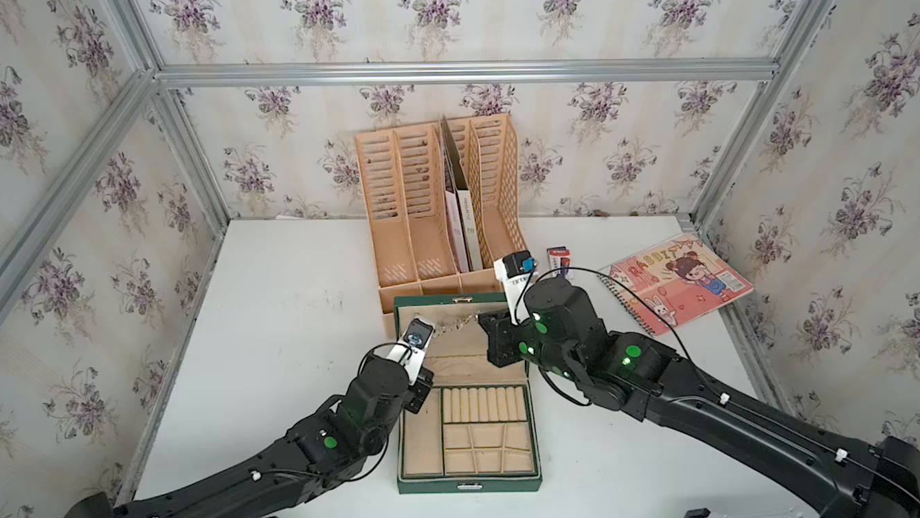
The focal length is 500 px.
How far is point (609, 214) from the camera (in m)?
1.245
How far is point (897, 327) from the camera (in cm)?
76.9
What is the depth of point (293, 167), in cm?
116.2
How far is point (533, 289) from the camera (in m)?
0.580
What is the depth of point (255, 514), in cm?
51.5
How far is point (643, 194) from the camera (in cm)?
124.1
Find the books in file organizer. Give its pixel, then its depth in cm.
(464, 202), 86.8 cm
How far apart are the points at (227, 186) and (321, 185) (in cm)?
22.4
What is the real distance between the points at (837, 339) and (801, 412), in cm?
16.8
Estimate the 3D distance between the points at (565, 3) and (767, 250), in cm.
64.9
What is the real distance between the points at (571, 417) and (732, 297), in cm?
46.6
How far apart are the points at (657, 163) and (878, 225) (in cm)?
45.0
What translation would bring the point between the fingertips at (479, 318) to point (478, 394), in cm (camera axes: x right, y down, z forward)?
0.6, 14.6, 12.7
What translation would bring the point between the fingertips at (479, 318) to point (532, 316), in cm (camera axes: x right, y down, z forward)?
4.5, -2.4, -19.1
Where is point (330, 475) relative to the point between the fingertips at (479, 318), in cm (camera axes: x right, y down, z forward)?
-18.2, 15.9, -18.3
